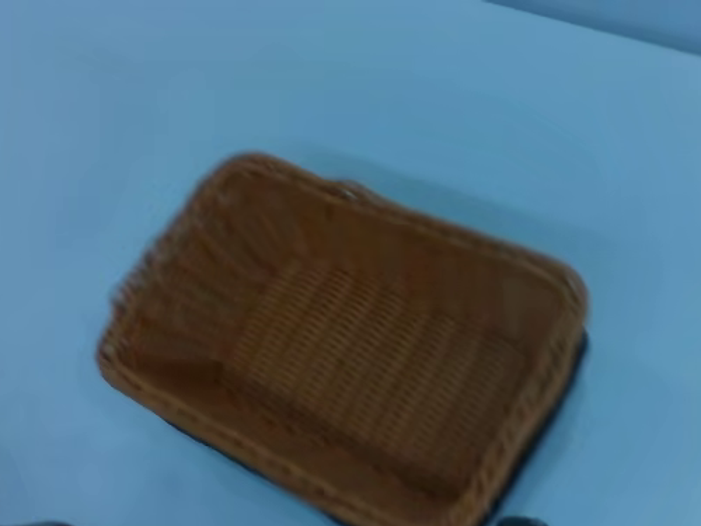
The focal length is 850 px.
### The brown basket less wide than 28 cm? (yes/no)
yes

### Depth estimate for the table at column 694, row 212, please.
about 67.2 cm

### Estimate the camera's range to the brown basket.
about 65.1 cm

